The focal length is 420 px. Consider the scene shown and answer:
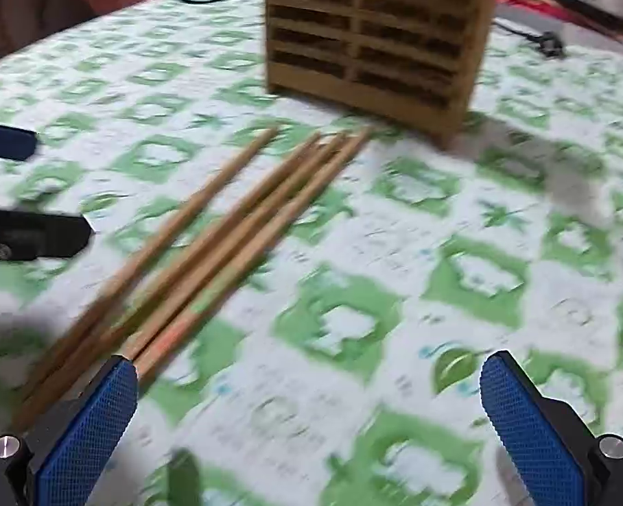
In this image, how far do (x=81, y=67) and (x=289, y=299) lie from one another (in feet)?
1.093

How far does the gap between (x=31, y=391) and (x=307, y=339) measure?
0.108m

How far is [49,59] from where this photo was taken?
0.358 m

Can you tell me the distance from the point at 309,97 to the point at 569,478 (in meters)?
0.275

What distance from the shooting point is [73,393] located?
5.17 inches

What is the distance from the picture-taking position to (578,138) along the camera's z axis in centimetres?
26.5

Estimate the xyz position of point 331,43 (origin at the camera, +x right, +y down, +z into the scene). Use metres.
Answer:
(0.013, -0.132, 0.244)

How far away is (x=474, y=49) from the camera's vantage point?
0.659 feet

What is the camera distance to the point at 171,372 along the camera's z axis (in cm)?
14.1

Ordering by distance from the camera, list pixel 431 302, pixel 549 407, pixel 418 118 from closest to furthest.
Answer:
pixel 549 407
pixel 431 302
pixel 418 118

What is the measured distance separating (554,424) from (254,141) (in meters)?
0.213

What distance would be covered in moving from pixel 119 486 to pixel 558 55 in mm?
553

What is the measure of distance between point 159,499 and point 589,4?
0.917m

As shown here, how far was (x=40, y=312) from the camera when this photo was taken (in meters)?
0.154

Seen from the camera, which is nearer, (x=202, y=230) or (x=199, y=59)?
(x=202, y=230)

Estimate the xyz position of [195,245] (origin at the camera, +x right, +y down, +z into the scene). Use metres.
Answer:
(-0.051, -0.003, 0.181)

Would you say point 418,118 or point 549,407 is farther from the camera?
point 418,118

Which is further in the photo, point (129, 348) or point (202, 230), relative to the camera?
point (202, 230)

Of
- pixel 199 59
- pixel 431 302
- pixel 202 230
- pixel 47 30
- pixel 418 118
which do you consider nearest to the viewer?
pixel 431 302

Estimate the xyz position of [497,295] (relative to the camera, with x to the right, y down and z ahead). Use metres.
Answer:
(0.079, 0.018, 0.167)

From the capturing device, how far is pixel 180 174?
21.9 centimetres

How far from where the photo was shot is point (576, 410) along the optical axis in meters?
0.129

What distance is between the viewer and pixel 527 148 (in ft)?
0.822
